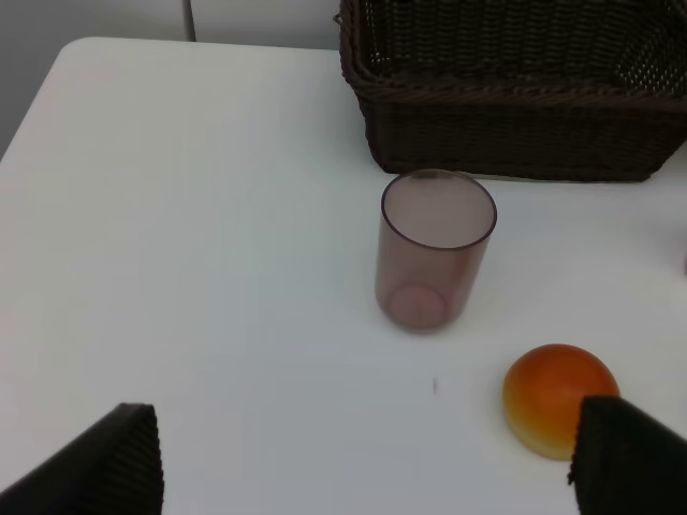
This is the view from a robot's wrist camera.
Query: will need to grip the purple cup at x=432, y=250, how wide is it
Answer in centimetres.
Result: About 6.5 cm.
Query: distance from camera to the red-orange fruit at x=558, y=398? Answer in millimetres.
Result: Roughly 382 mm from the viewpoint.
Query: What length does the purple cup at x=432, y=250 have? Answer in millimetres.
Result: Somewhere around 110 mm.
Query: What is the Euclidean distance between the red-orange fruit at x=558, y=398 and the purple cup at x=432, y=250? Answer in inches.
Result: Roughly 4.5 in in a straight line.
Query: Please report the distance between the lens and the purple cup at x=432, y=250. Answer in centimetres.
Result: Looks like 37.9 cm.
